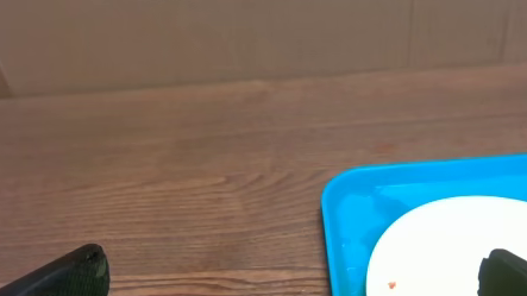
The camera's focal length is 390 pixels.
Input: Swinging the camera to the left, is the plate at 434,245 lost from view earlier or later than the middle of the current shot?
Output: earlier
Input: To keep a napkin apart from the plate at 434,245, which side of the photo, right or left, should it be placed on?
Output: left
